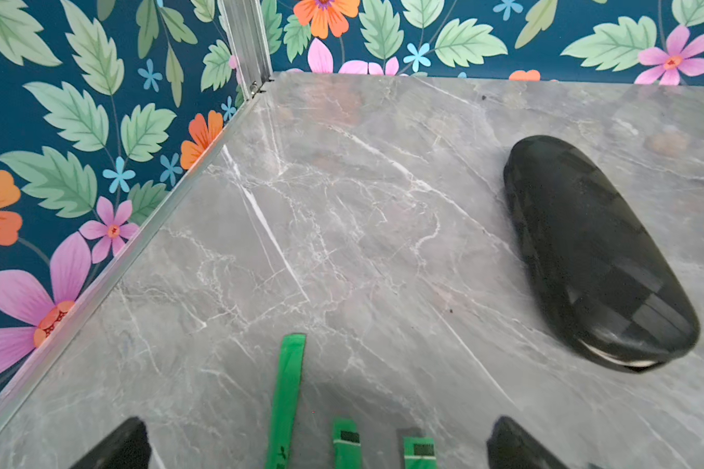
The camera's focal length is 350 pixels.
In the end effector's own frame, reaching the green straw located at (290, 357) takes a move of 2.0 cm left, 6.3 cm down and 9.0 cm forward.
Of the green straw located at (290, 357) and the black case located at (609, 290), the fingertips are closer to the green straw.
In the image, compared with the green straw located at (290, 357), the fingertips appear lower.
